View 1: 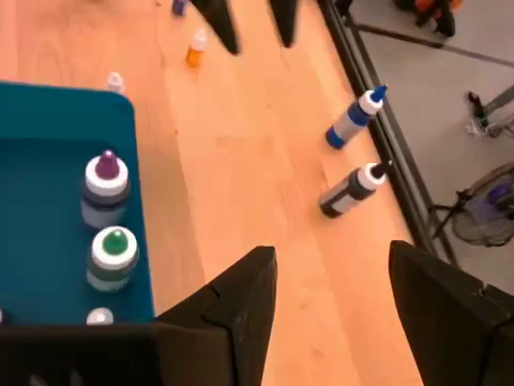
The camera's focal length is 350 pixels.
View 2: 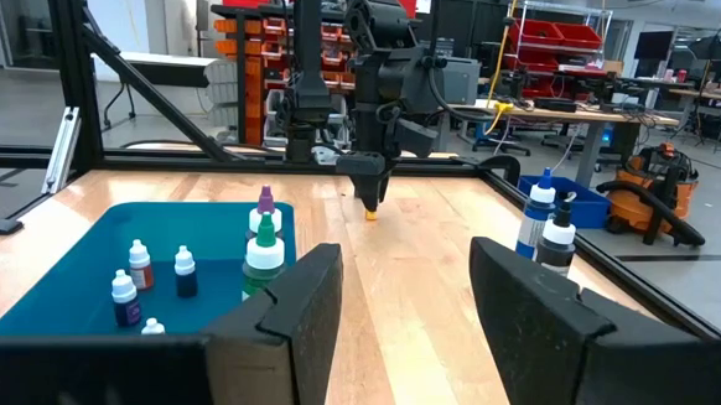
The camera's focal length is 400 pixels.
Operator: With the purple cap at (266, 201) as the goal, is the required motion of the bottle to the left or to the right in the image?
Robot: Right
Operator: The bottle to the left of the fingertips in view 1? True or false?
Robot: False
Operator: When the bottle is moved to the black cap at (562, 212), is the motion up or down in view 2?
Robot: Up
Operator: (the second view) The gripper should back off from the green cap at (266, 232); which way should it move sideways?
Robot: Right
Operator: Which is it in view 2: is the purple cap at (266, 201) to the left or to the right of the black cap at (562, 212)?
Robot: Left
